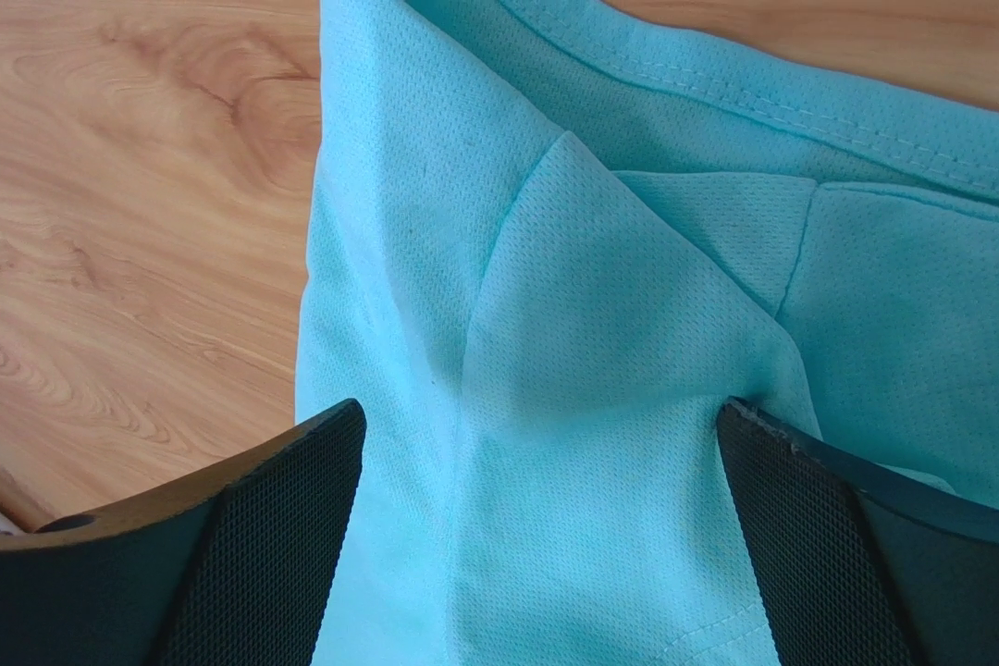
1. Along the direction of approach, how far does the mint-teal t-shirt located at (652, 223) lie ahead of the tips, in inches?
0.9 inches
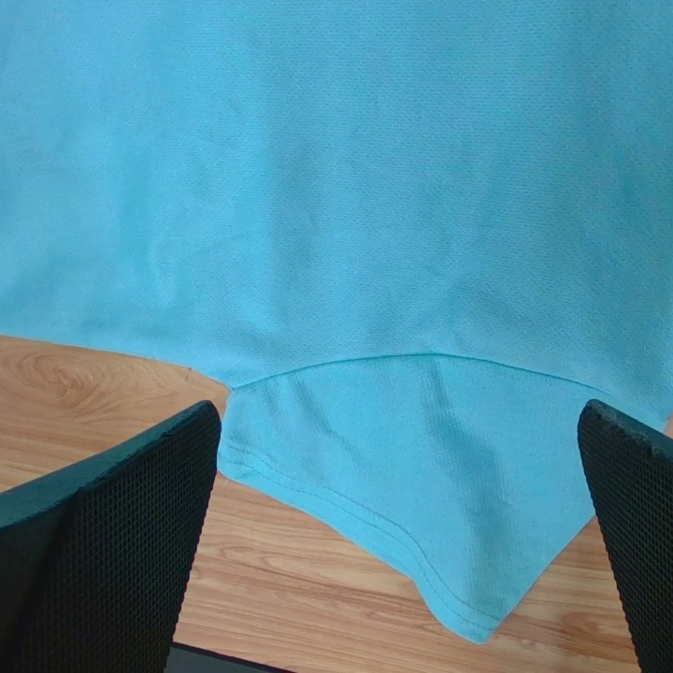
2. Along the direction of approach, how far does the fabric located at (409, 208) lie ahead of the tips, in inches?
4.0 inches
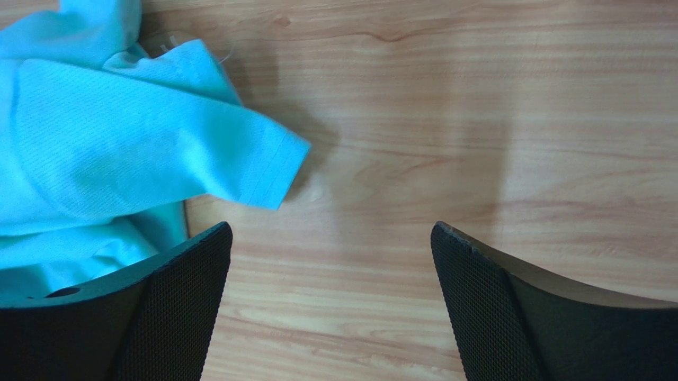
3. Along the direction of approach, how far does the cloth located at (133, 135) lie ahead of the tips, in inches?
1.6 inches
